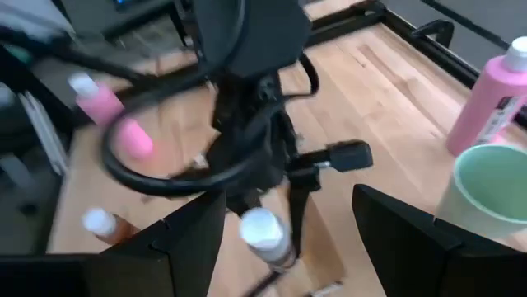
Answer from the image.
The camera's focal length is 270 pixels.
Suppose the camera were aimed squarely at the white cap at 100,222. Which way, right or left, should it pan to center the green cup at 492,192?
right
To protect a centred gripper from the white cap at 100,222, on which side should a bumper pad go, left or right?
left
